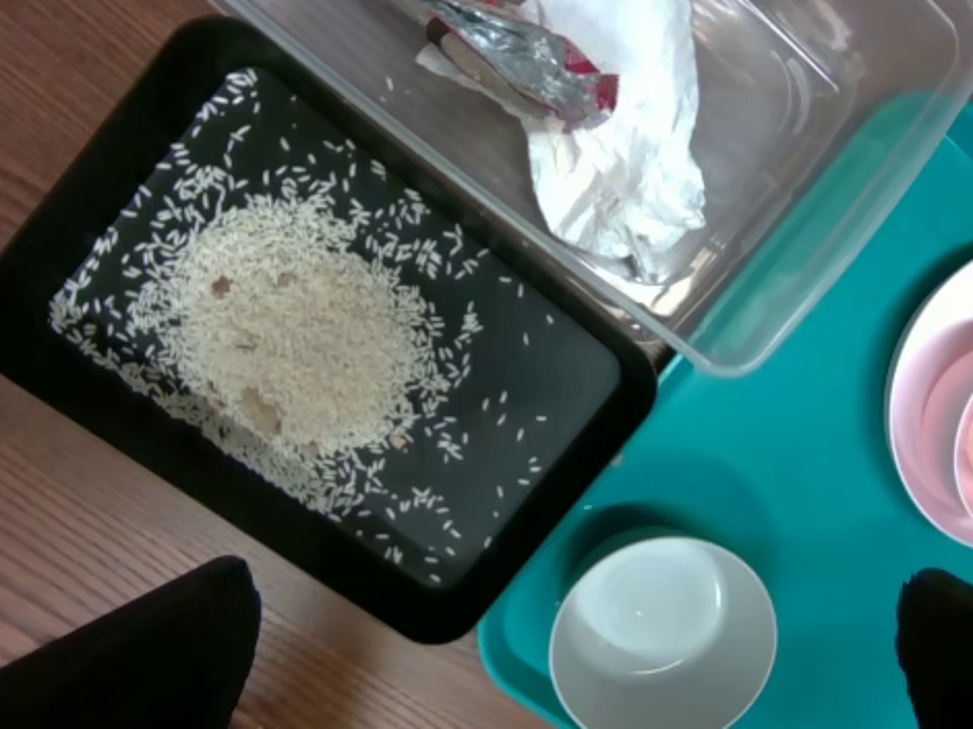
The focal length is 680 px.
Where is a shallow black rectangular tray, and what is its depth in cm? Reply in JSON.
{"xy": [218, 46], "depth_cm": 31.5}
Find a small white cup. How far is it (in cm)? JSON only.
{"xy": [665, 628], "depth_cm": 38.9}
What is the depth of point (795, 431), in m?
0.39
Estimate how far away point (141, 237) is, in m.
0.32
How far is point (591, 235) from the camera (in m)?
0.33
